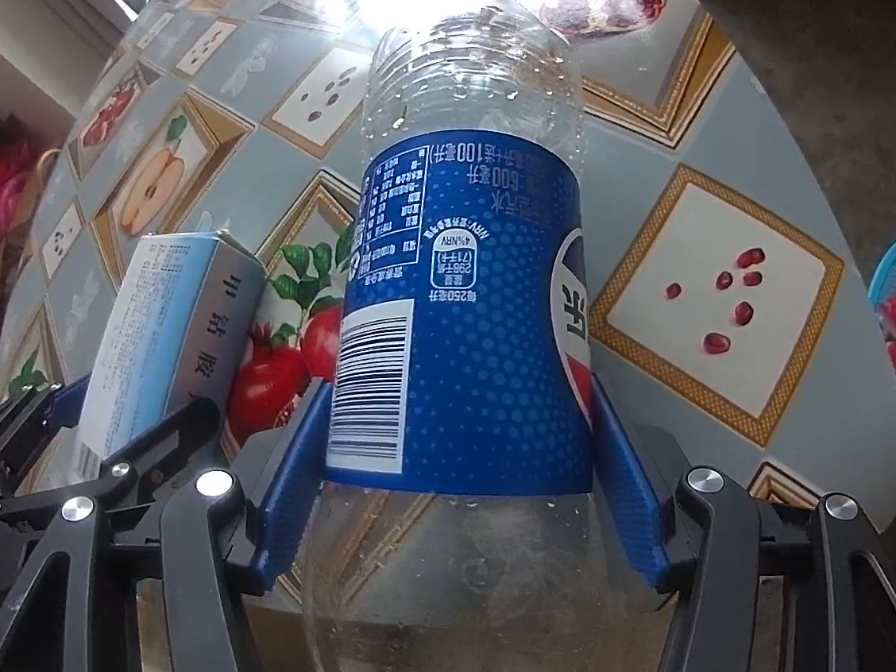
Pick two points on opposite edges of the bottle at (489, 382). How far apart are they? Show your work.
Real size: about 5.3 cm
Edges: (336, 386), (589, 381)
Size in the image = sqrt((589 - 336)^2 + (386 - 381)^2) = 253 px
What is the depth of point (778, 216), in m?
0.13
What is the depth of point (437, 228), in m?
0.10
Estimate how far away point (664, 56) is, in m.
0.17
